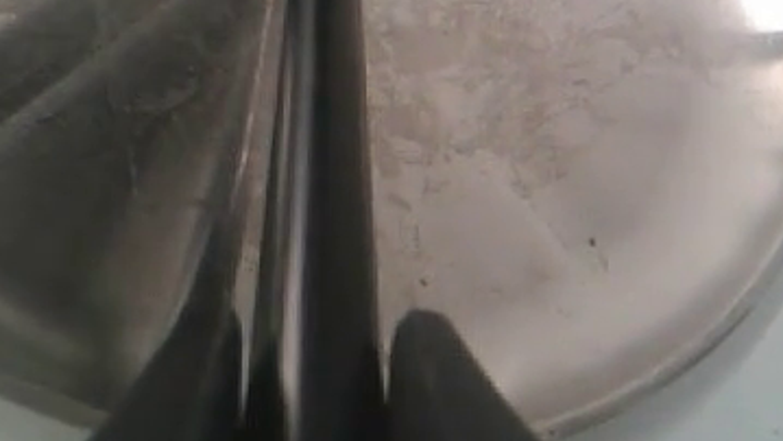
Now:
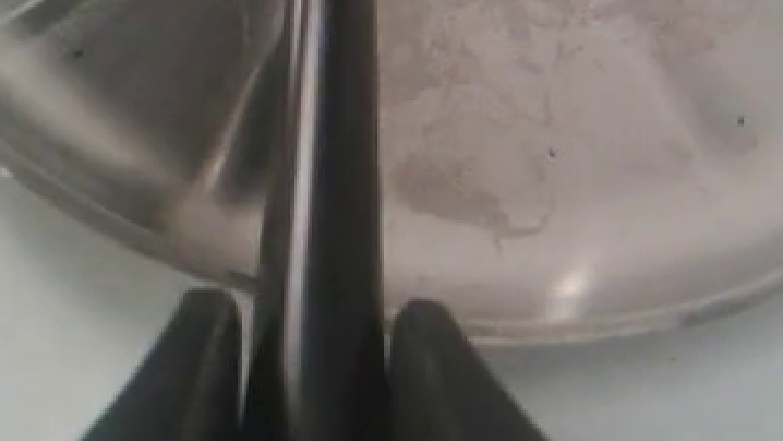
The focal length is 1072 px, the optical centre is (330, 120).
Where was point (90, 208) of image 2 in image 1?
out of view
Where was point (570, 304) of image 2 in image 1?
hidden
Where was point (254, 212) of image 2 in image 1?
[133, 355]
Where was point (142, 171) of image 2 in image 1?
[23, 319]
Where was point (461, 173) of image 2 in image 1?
hidden
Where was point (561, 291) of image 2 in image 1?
hidden
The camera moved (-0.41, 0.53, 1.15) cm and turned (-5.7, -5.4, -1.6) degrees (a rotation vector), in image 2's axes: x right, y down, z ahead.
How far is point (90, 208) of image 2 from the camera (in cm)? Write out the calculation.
Match in image 1: out of view, so can't triangulate
Depth: about 16.4 cm
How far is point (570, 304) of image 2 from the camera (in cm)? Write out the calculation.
Match in image 1: hidden, so can't triangulate
Depth: about 18.1 cm
